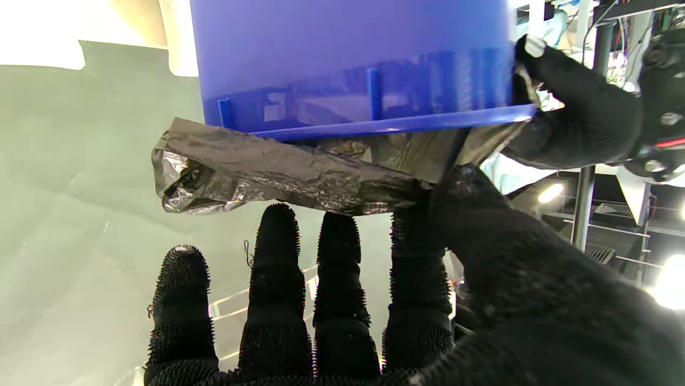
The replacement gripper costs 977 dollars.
<question>In this image, is pixel (604,246) over 300 inches away from the camera? Return a boolean.</question>
<answer>false</answer>
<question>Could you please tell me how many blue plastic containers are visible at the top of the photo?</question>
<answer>Just one</answer>
<question>What's the front-to-back distance from the bag near (278,171) to pixel (382,276), relative to the camera, in inches?</question>
<answer>32.7</answer>
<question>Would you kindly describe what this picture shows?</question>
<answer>Black, textured robotic fingers reach up near a shiny blue plastic container with crumpled dark plastic along its lower edge, with a pale green surface on the left and bright lights on the right.</answer>
<question>Pixel (647,109) is less than 5.1 inches from camera, true? Return a boolean.</question>
<answer>false</answer>
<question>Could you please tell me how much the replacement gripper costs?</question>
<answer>The replacement gripper costs 977 dollars.</answer>
